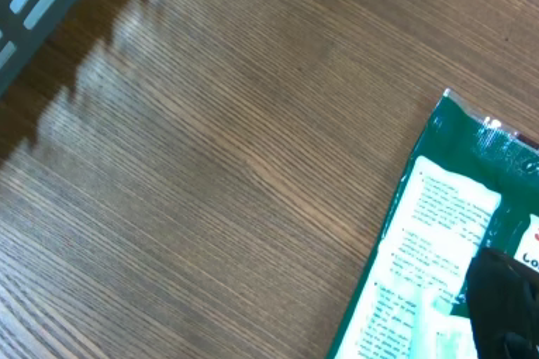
lateral correction for the green package seen at (491, 192): Right.
gripper approach distance the green package seen at (491, 192): 147 mm.
